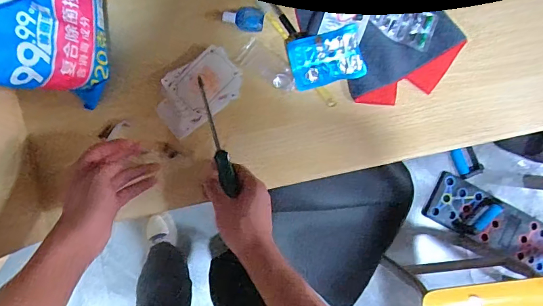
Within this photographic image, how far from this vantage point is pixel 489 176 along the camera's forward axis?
4.216 ft

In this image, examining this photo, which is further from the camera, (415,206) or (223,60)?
(415,206)

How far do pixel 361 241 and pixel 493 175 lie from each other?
506 millimetres

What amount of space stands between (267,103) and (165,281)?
800 millimetres

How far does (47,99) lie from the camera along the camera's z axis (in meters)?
0.498

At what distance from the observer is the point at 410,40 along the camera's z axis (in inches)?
21.06

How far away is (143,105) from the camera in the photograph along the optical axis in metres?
0.518

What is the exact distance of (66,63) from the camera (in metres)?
0.430

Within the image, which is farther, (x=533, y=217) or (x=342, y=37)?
(x=533, y=217)

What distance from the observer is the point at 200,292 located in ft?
3.962

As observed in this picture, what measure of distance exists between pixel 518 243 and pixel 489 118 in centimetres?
94.8

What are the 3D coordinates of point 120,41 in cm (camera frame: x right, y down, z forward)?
(-20.1, -14.8, 51.9)

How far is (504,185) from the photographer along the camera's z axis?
1.307 metres

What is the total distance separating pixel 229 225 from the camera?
0.432m

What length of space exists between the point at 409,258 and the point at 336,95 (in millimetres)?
946

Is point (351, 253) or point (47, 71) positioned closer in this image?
point (47, 71)

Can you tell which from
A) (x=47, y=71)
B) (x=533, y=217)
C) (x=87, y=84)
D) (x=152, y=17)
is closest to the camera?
(x=47, y=71)

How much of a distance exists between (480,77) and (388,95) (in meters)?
0.142

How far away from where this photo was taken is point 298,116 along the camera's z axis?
1.780ft

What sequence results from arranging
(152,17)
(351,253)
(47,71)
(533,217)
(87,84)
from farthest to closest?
(533,217) → (351,253) → (152,17) → (87,84) → (47,71)

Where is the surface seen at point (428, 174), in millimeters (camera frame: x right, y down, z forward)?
(515, 70, 1281)

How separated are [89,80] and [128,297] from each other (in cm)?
92.9

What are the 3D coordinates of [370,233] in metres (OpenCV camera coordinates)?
(0.302, 0.248, 1.195)
